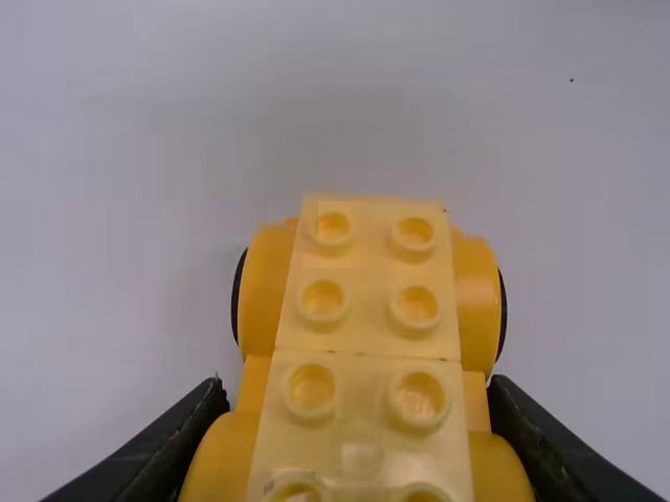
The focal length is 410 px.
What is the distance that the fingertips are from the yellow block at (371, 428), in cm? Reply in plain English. The distance separating the yellow block at (371, 428) from the fingertips is 4.0cm.
